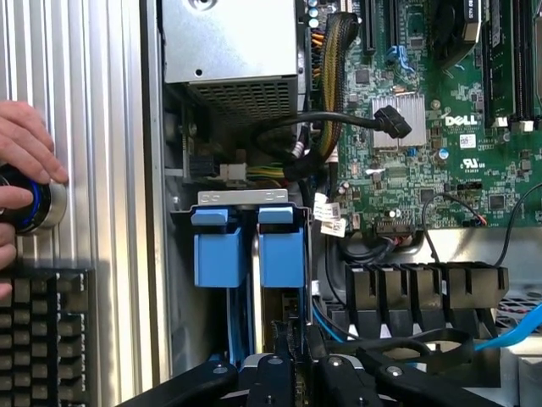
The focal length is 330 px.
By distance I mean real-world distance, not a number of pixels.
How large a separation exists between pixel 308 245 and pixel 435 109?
20.6 cm

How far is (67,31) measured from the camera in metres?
0.34

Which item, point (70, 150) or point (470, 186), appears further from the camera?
point (70, 150)

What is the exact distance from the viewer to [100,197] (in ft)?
1.11

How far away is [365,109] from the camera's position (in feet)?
0.96

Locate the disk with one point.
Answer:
(281, 255)

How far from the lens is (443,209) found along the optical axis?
0.950ft

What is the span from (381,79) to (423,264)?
16.4cm

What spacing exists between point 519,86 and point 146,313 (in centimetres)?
39.2

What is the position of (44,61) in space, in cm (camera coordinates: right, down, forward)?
(-23.5, -15.2, 34.3)

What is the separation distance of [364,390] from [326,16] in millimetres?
300

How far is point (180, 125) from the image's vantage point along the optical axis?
0.18 meters

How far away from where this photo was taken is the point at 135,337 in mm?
335

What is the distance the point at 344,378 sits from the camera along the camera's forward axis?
0.314ft

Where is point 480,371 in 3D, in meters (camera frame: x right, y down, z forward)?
(0.134, 0.105, 0.210)

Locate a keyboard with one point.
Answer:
[42, 340]

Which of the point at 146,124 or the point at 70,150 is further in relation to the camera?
the point at 70,150

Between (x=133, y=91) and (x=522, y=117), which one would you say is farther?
(x=133, y=91)

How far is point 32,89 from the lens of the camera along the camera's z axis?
0.34m
